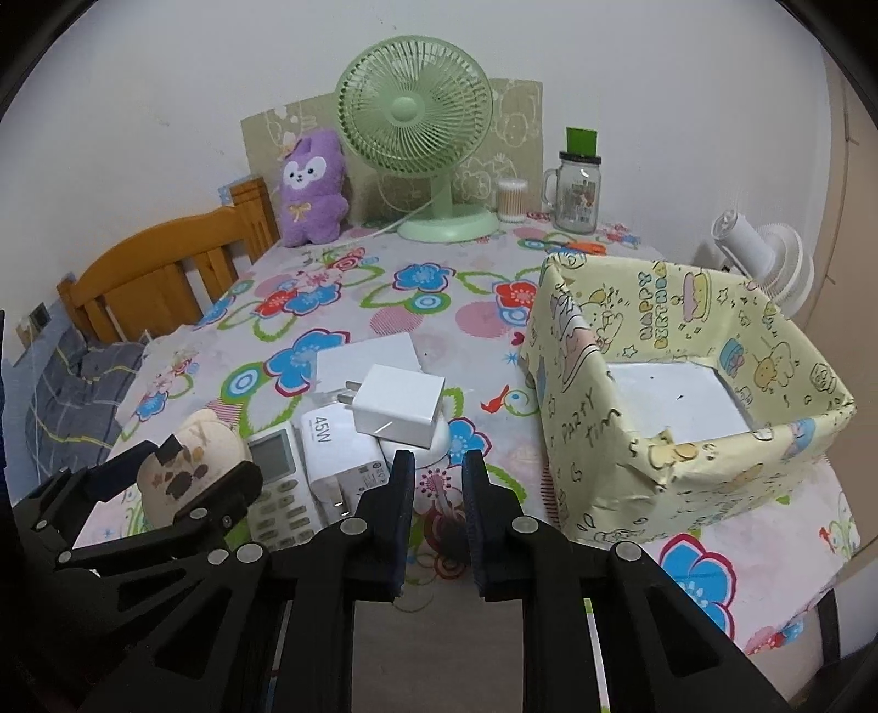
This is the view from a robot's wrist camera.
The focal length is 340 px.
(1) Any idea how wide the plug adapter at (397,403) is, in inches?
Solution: Approximately 2 inches
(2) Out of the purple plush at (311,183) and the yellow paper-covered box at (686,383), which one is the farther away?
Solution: The purple plush
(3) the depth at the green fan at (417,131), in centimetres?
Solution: Approximately 35 centimetres
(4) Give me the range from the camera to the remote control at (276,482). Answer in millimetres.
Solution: Approximately 183 millimetres
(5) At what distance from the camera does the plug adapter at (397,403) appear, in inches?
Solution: Approximately 7 inches
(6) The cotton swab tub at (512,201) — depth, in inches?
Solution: Approximately 21 inches
